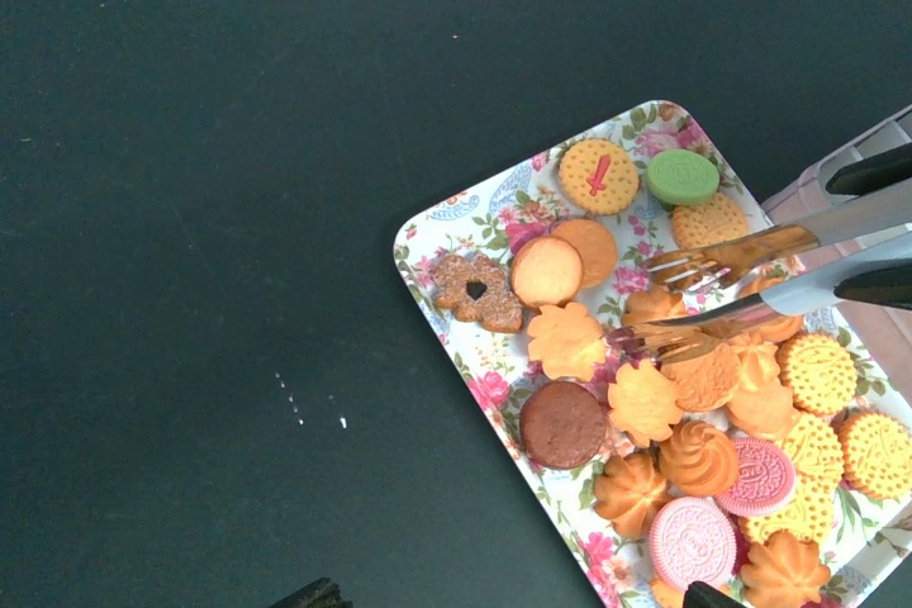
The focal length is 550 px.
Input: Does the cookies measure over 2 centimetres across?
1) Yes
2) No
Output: 1
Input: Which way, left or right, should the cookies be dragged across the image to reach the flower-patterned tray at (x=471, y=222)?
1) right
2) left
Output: 2
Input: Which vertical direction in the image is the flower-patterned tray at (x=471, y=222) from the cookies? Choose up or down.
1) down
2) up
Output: 2
